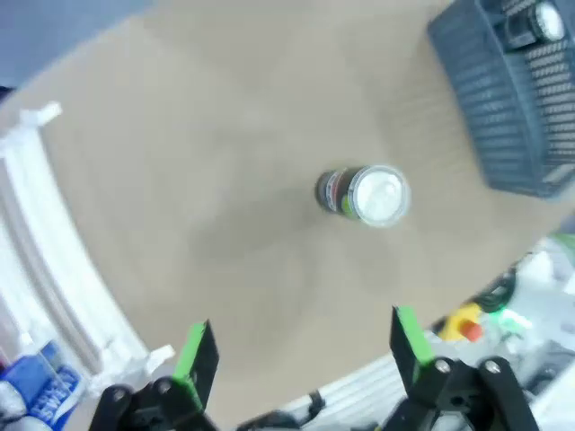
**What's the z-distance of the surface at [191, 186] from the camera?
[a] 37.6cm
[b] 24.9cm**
a

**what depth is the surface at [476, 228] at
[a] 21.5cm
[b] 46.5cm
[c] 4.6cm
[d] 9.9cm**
b

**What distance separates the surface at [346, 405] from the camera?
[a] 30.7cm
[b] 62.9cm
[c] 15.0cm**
b

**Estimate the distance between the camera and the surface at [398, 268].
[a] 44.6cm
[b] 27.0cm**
a

